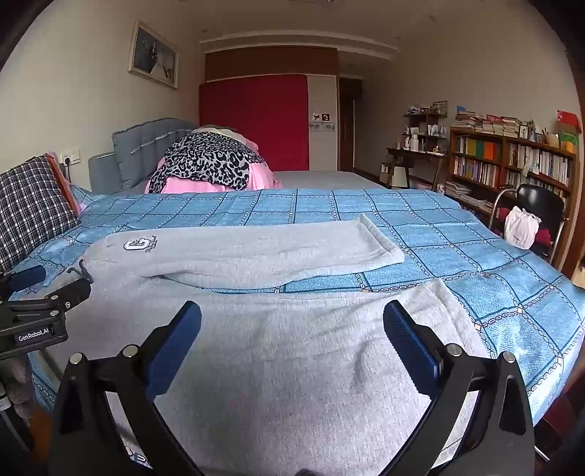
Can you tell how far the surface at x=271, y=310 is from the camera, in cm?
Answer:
26.4 centimeters.
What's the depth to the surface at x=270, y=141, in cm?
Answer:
340.9 centimeters.
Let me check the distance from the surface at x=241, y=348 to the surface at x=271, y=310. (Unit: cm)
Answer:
6.6 centimeters.
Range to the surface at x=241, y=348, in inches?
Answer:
8.2 inches.
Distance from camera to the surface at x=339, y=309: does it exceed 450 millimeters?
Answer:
No.
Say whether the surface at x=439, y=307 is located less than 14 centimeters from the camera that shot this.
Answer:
No.
